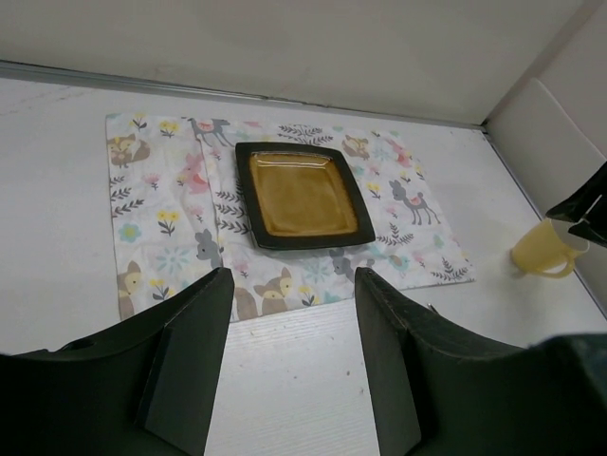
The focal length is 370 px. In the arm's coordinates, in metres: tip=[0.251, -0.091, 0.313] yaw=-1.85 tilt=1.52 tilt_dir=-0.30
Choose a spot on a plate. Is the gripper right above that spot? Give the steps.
Plate: pixel (302, 195)
Spot straight below the gripper: (204, 413)
Error right in the picture ≈ 0.102 m
Error up in the picture ≈ 0.322 m
Picture right, in the arm's axes = (cos(yaw), sin(yaw)) = (cos(-1.85), sin(-1.85)) = (-0.276, -0.961)
Picture up, in the arm's axes = (-sin(yaw), cos(yaw)) = (0.961, -0.276)
Move = error right · picture right + error up · picture up = 0.102 · (-0.276, -0.961) + 0.322 · (0.961, -0.276) = (0.281, -0.187) m
Target = tip + move = (0.251, -0.091) + (0.281, -0.187) = (0.532, -0.278) m
Distance to move = √(0.281² + (-0.187)²) = 0.338 m
Lined up (within 0.02 m)? 0.338 ≥ 0.02, so no
